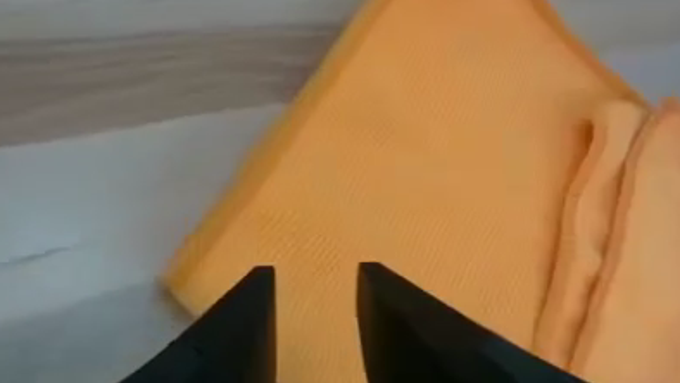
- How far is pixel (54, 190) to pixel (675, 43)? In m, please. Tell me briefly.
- Roughly 0.32 meters in a straight line.
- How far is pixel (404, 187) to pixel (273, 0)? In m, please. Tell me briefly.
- Roughly 0.08 meters in a straight line.
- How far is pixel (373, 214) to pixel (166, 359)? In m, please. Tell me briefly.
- Roughly 0.12 meters in a straight line.
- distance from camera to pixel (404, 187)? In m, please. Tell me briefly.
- 0.19 meters or so.
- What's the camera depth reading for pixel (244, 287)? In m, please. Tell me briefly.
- That's 0.09 meters.
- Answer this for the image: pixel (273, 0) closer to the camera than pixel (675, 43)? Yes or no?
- Yes.
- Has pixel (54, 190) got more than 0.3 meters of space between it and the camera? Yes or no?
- No.
